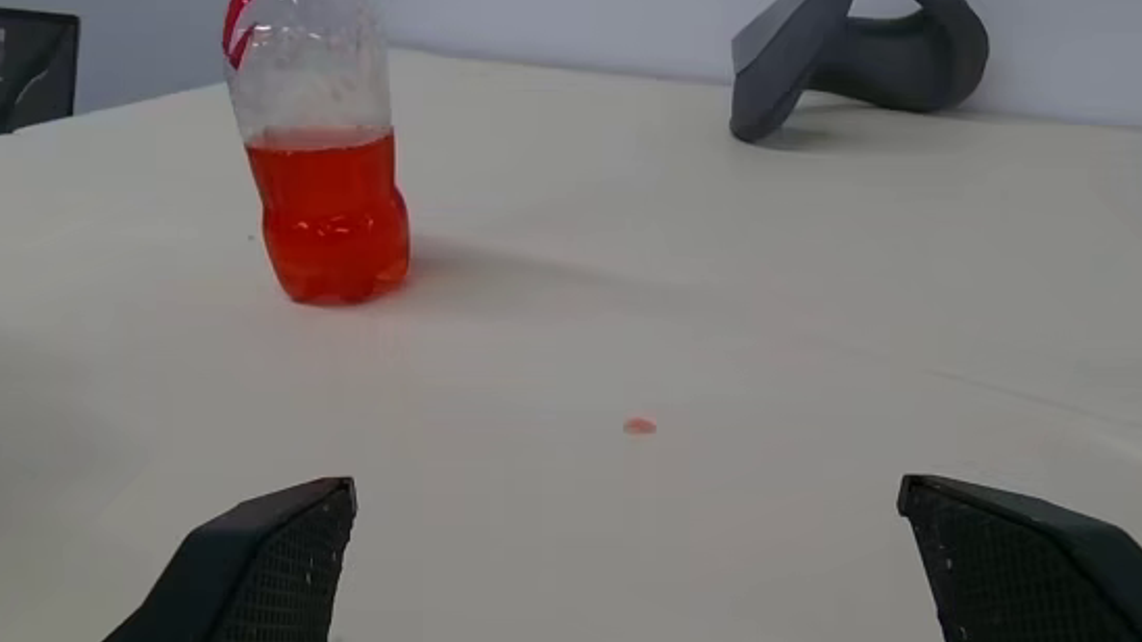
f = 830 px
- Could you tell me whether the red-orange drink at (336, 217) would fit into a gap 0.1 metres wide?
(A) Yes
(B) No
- A
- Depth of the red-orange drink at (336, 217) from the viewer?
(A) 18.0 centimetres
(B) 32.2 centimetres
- B
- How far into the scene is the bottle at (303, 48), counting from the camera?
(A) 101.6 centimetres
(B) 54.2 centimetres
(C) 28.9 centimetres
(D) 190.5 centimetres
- C
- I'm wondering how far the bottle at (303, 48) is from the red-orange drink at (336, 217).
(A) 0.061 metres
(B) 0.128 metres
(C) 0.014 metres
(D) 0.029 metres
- A
